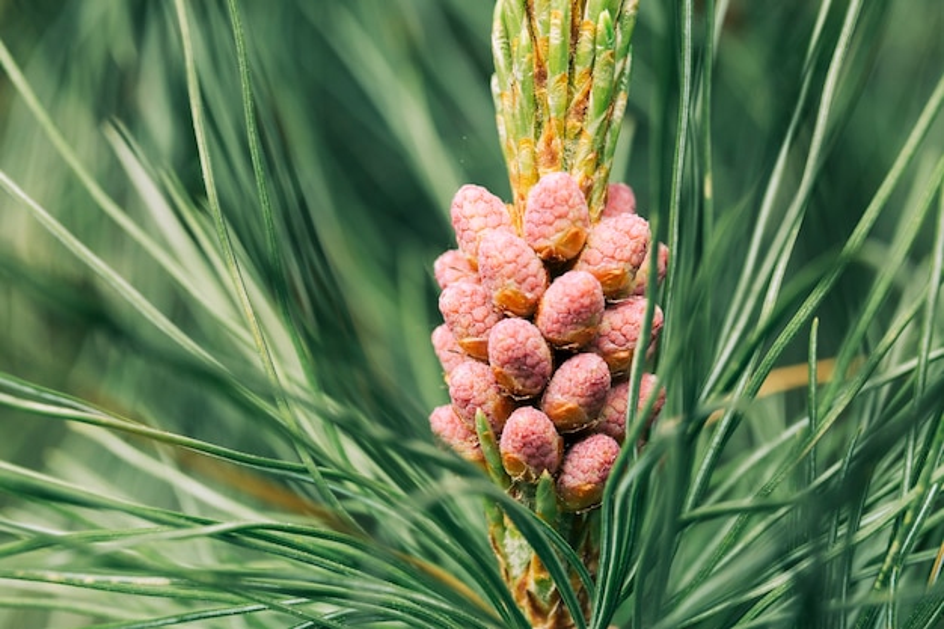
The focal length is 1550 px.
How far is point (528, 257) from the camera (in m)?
0.200
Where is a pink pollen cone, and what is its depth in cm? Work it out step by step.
Pixel: (557, 217)
Opposite edges: (555, 172), (557, 261)
Size in the image = √((557 - 555)² + (261 - 172)²) = 89 px
True size ≈ 1.2 cm
Distance from the camera = focal length · true size / size in the image = 1550 · 1.2 / 89 = 20.9 cm
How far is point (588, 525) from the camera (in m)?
0.212
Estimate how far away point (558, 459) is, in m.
0.204
